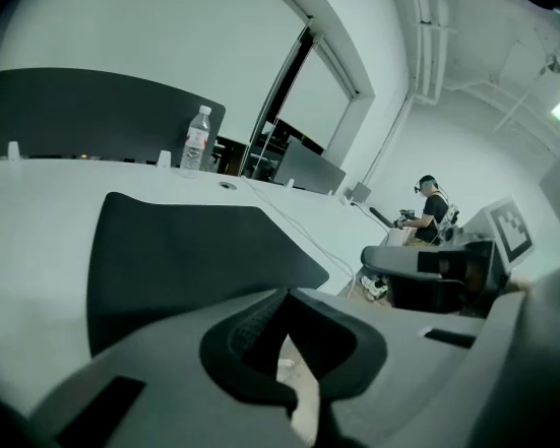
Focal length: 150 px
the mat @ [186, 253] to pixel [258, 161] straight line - 0.870 m
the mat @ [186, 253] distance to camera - 0.228 m
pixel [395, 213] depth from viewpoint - 2.048 m
